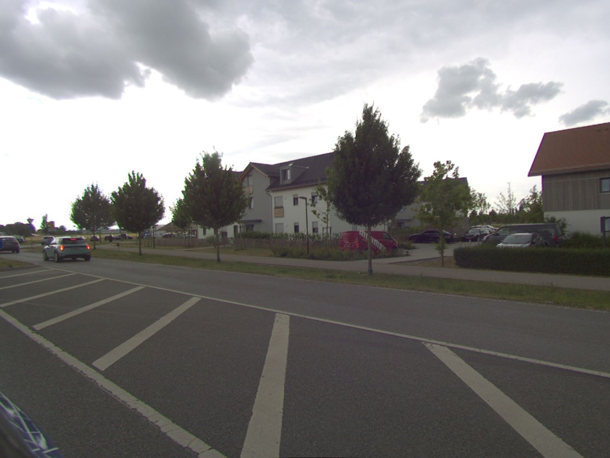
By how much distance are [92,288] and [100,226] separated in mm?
33299

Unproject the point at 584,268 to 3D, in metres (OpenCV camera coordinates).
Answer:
(11.60, 1.57, 15.30)

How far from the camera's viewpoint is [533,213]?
36.5 meters

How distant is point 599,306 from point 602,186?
2620 centimetres

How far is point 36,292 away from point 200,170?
1450 centimetres

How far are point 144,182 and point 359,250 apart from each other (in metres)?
19.5

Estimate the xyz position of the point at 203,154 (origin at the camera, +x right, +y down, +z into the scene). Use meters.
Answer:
(-6.40, -4.53, 24.19)

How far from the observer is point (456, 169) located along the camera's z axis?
20.7m

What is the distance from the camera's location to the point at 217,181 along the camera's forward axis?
76.9ft

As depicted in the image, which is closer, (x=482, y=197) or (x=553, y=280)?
(x=553, y=280)

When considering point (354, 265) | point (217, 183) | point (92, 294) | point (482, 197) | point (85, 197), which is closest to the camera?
point (92, 294)

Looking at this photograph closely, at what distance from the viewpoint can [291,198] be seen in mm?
40346

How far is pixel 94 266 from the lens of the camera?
20.4 metres

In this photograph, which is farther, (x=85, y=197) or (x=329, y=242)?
(x=85, y=197)

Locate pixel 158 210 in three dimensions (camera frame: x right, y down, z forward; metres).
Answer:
(-12.61, -1.52, 33.40)

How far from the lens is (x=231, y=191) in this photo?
23.8m

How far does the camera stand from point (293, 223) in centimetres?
4020

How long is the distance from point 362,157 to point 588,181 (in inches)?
886

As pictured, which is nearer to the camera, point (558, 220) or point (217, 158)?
point (217, 158)

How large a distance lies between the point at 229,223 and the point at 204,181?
2.86 metres

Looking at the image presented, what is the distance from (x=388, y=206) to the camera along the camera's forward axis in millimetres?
15143

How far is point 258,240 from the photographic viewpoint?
38.0 m

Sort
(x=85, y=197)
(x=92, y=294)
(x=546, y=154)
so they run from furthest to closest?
(x=85, y=197), (x=546, y=154), (x=92, y=294)
